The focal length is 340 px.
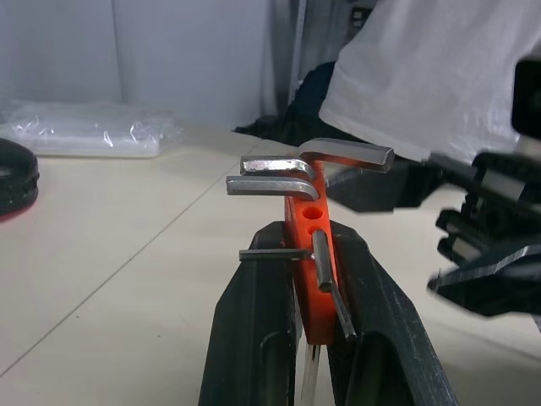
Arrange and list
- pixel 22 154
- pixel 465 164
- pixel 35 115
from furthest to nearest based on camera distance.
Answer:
pixel 35 115
pixel 22 154
pixel 465 164

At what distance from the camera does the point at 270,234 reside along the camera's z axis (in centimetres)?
8.4

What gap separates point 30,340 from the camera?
22.7 cm

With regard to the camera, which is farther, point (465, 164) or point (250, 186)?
point (465, 164)

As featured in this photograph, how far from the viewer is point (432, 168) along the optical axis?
0.167m

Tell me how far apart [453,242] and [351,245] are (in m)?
0.123

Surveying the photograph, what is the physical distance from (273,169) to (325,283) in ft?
0.093

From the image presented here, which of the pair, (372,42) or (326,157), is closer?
(326,157)

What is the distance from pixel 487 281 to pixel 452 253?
0.271 feet

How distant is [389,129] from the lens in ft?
1.990

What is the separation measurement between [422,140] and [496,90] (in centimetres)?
13.0

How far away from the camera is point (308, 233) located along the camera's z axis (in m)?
0.077

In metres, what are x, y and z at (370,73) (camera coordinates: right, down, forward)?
(0.177, -0.236, 0.595)

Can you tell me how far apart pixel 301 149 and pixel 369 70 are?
584mm

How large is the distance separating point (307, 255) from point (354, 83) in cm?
60.9

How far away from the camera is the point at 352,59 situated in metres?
0.610

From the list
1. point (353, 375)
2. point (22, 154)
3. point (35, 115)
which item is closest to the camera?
point (353, 375)

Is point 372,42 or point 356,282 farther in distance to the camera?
point 372,42

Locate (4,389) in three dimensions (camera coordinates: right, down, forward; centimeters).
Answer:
(-16.2, 11.2, 19.8)

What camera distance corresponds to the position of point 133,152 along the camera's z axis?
0.508 m

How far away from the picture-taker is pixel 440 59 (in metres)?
0.544

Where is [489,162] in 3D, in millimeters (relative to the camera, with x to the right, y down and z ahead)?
(105, -20, 159)

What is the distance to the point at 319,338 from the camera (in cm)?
6.8
